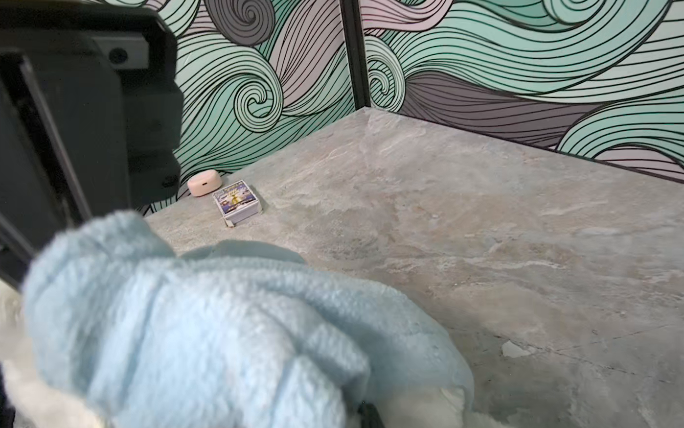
Is the spot at pixel <345, 68> in excess of 500mm from the lens? Answer yes or no.

Yes

Estimate depth: the spot at pixel <68, 199>. I need it in millimeters.

79mm

Is the spot at pixel <316, 160> in excess of 1000mm from the lens? Answer yes or no.

No

How far do you reckon the spot at pixel <316, 160> is from the spot at pixel <518, 38>? I need it in millimeters.

363mm

Report the depth value at the spot at pixel <518, 38>. I need it in millimeters.

524mm

